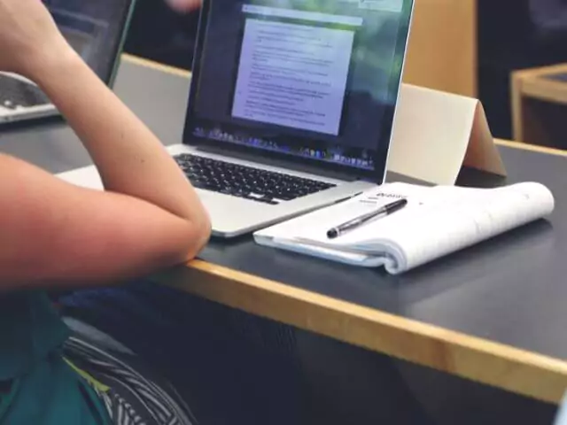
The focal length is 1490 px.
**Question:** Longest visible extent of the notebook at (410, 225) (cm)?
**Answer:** 30

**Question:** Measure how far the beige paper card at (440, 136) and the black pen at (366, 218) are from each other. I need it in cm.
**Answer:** 27

